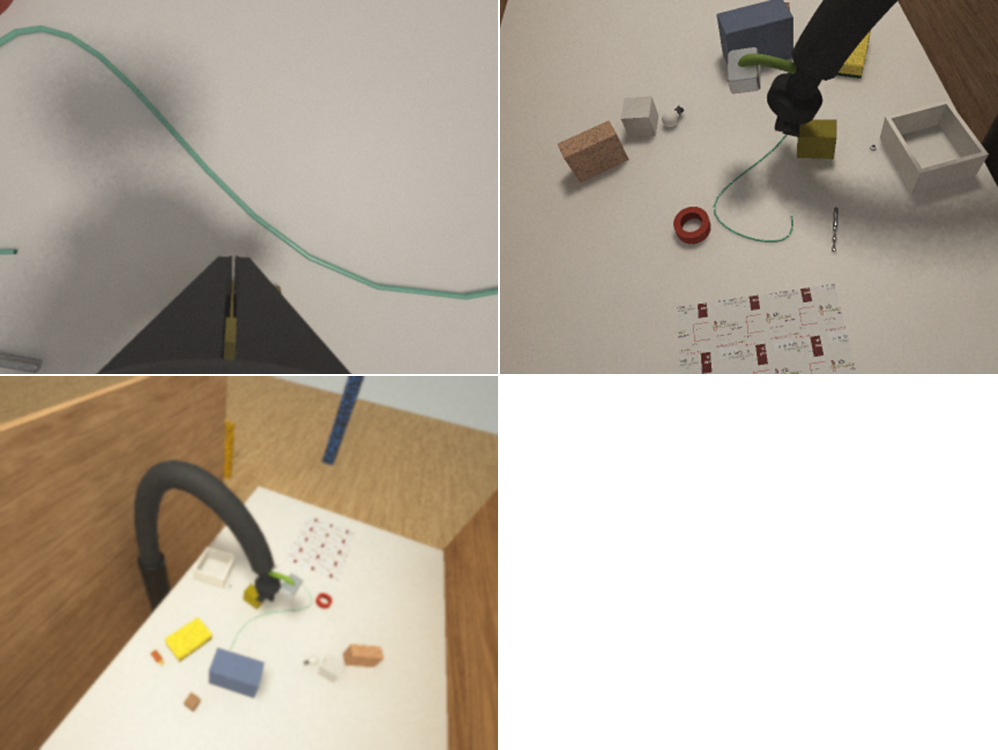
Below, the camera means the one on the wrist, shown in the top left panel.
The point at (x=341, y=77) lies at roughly 15.0 cm from the camera.
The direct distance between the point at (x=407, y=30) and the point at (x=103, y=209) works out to 17.8 cm.
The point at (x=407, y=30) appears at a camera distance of 14.7 cm.
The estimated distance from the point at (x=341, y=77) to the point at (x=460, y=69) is 5.8 cm.
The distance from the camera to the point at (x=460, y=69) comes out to 15.0 cm.
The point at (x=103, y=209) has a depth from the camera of 15.8 cm.
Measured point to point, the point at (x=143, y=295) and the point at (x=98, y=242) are 3.8 cm apart.
